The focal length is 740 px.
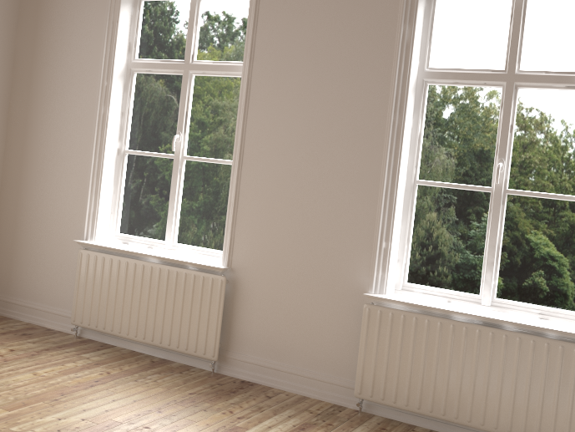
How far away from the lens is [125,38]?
5226mm

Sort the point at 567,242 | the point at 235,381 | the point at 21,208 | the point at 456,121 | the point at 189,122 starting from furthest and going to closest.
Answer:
the point at 21,208 > the point at 189,122 > the point at 235,381 > the point at 456,121 > the point at 567,242

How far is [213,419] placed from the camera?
386 cm

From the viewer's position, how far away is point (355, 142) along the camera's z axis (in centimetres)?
430

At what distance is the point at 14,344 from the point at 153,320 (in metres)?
0.91

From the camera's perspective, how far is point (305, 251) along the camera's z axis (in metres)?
4.45

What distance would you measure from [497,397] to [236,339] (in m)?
1.61

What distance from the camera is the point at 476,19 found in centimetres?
419

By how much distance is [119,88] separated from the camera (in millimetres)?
5239

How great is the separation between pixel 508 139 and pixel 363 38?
1002 mm

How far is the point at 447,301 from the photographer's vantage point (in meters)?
4.25

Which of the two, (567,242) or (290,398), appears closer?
(567,242)

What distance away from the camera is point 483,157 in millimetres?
4185

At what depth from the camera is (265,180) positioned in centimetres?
457

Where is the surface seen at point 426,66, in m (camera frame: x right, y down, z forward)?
(0.81, -0.87, 4.30)

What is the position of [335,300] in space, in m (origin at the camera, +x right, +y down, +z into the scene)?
(0.28, 0.49, 4.37)

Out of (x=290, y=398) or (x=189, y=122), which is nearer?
(x=290, y=398)

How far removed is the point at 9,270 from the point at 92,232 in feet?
2.75

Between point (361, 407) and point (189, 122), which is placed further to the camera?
point (189, 122)

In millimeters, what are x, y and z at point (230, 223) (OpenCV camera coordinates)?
(-360, 46, 4693)

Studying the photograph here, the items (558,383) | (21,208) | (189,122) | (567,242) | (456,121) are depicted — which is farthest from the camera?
(21,208)

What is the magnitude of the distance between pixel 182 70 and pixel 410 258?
2.03 m

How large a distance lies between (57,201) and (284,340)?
204 cm
